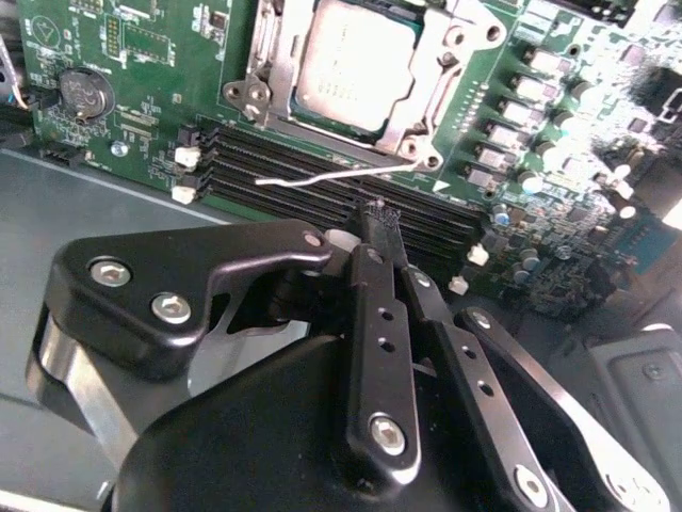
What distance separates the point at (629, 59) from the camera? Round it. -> Depth: 16 centimetres.
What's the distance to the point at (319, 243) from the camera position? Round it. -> 11 centimetres.
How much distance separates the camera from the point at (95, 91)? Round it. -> It's about 19 centimetres away.
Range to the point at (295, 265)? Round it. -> Close to 10 centimetres.
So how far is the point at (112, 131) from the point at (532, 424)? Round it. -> I get 21 centimetres.
